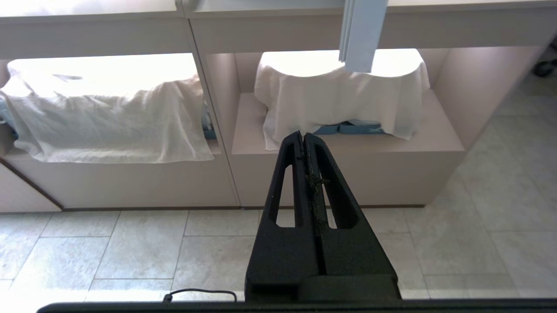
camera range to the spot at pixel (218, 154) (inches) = 39.5
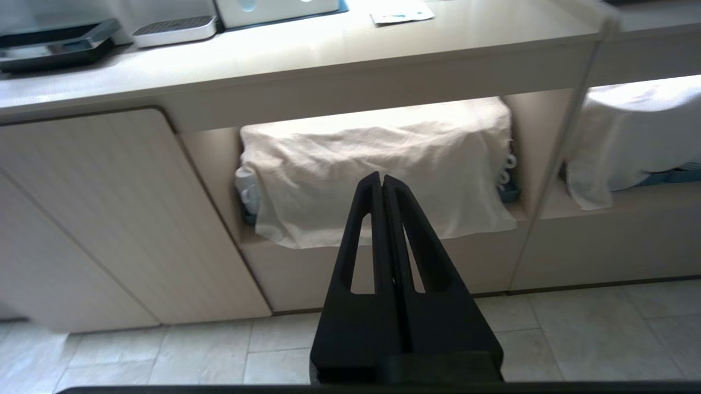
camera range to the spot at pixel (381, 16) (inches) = 30.4
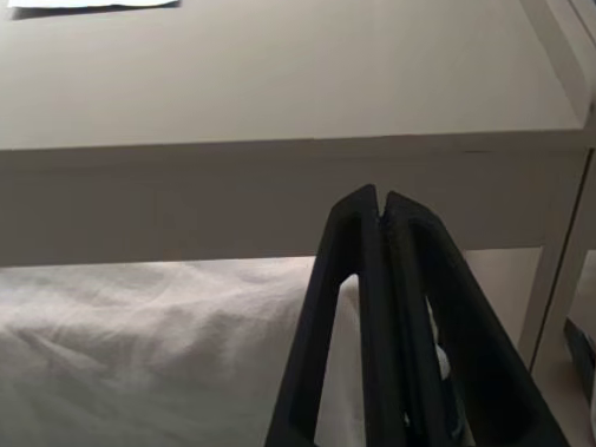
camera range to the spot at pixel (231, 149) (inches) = 17.7
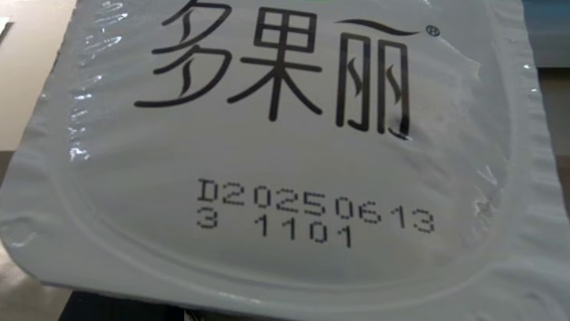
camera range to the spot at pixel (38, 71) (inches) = 20.3
